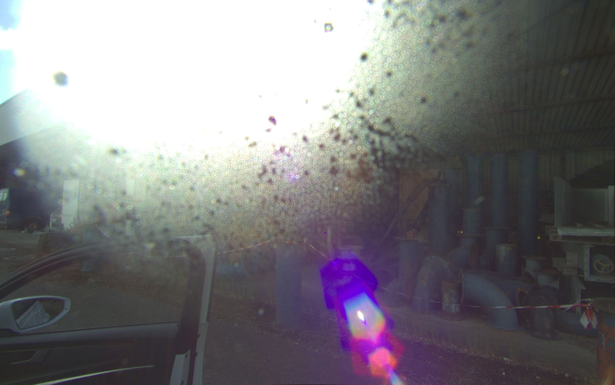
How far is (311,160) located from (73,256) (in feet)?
46.8

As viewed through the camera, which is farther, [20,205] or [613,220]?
[20,205]

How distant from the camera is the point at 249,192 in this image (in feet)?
48.1

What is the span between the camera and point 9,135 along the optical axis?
1312 centimetres

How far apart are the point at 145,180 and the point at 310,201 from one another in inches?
374

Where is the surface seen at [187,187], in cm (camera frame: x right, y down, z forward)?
(-460, -40, 1202)

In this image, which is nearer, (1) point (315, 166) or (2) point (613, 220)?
(2) point (613, 220)

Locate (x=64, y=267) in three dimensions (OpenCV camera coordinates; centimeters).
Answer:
(-559, 152, 722)

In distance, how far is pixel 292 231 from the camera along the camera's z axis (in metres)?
8.49

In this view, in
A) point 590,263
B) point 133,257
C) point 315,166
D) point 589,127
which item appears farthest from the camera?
point 315,166

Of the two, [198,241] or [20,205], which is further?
[20,205]

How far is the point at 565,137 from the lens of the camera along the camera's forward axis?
12892 millimetres

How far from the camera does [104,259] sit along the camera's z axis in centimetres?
813

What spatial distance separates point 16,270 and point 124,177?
548 cm

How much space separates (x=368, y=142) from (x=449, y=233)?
9963 mm

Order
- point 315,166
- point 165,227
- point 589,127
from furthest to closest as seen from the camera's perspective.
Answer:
point 315,166 > point 589,127 > point 165,227

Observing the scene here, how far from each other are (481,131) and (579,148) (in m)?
4.94

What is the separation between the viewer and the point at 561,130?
471 inches

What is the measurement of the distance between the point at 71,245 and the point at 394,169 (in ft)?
51.3

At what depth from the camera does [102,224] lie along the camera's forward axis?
7147 millimetres

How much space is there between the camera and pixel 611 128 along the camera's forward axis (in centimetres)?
1167

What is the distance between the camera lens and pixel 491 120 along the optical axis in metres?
11.8

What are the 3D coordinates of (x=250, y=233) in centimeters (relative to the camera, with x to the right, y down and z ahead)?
(-130, 76, 714)
